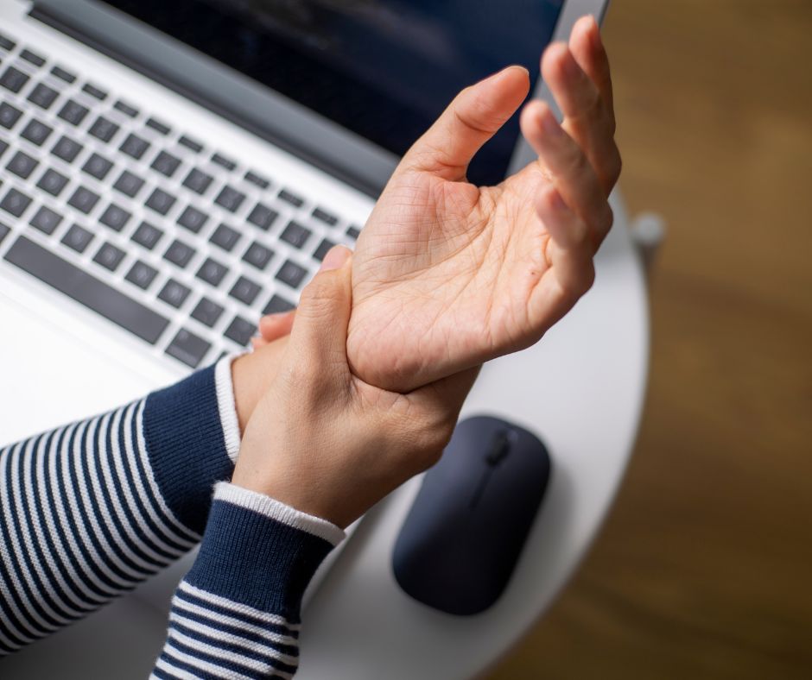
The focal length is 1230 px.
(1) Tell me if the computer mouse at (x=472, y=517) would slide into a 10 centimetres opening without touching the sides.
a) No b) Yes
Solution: b
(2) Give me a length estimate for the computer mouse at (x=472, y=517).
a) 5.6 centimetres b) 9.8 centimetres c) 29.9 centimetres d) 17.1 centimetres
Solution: b
